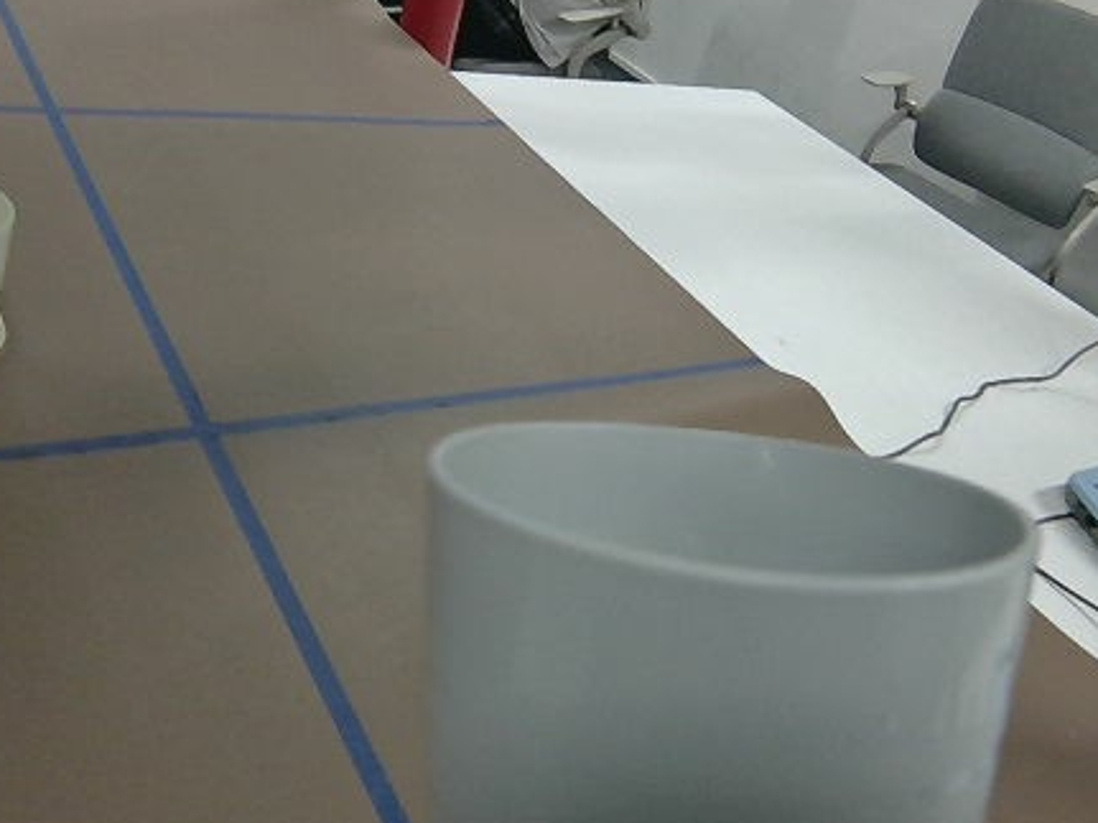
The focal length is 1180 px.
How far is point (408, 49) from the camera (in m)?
1.221
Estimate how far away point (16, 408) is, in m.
0.593
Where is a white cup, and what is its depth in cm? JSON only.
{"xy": [724, 653], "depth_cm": 11.2}
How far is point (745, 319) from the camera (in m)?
1.131
